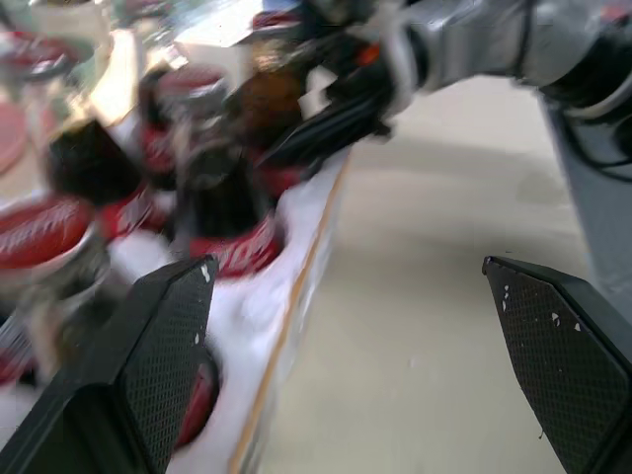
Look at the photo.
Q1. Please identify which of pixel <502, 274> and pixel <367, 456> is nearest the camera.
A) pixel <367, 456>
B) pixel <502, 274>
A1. B

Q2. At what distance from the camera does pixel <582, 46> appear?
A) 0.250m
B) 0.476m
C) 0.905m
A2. A

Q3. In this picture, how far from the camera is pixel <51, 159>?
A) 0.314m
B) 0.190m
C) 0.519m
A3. B

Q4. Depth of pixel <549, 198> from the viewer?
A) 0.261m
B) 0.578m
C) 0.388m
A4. C

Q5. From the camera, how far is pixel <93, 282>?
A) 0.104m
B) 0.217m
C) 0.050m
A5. A

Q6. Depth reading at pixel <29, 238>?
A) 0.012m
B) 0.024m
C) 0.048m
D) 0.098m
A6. D

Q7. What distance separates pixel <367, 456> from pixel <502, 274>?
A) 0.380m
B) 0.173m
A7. B

